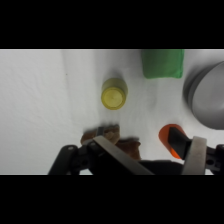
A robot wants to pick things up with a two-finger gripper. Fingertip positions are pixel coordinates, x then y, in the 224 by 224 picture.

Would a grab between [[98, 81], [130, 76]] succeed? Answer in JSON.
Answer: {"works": false, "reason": "slips"}

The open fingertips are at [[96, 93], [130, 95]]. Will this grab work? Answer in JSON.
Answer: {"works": true}

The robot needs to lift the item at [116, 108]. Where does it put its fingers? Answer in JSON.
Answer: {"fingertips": [[98, 90], [129, 96]]}

